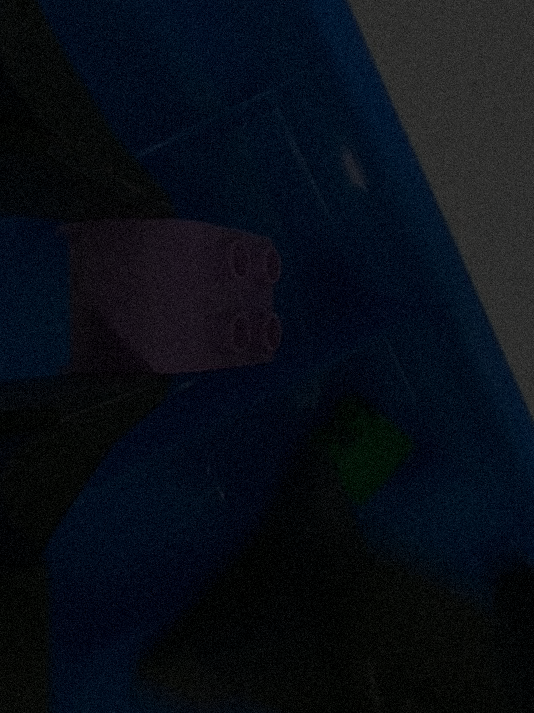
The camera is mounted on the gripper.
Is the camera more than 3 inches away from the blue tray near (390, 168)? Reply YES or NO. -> YES.
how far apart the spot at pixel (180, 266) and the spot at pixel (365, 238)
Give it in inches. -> Best guess: 4.4 inches.
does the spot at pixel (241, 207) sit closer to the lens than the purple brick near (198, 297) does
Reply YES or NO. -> NO.
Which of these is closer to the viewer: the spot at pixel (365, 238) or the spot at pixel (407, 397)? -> The nearer one is the spot at pixel (365, 238).
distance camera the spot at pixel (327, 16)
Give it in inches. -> 7.1 inches or so.
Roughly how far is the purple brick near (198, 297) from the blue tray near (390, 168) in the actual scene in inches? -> Approximately 3.0 inches.
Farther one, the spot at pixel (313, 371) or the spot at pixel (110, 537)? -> Farther: the spot at pixel (110, 537)
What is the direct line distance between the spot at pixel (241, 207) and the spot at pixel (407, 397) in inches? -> 4.0 inches
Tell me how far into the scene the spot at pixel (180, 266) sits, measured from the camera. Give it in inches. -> Approximately 5.4 inches.
